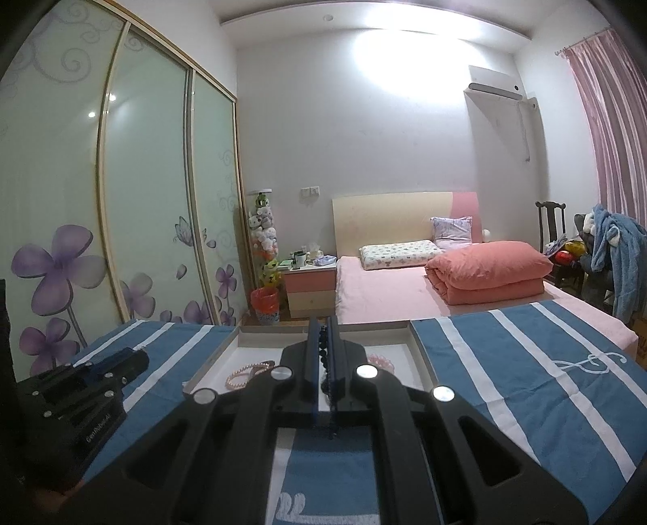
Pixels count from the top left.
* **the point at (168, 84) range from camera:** 108 cm
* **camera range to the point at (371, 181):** 222 cm
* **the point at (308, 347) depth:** 9 cm
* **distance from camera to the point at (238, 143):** 222 cm
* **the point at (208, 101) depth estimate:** 160 cm
